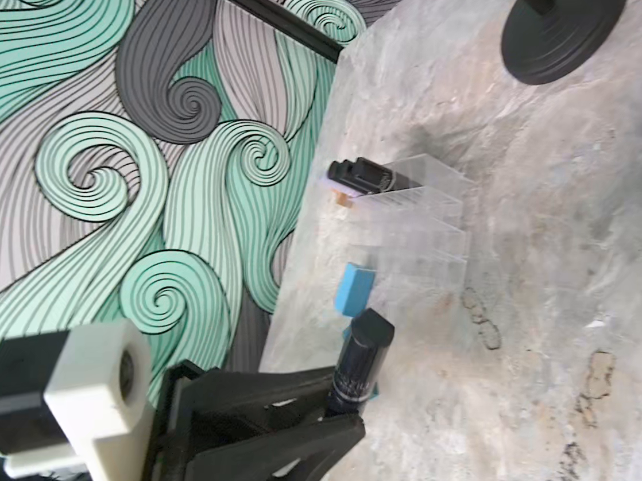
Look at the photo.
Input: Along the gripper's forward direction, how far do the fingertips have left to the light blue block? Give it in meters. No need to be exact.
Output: 0.30
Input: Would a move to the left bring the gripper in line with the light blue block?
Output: yes
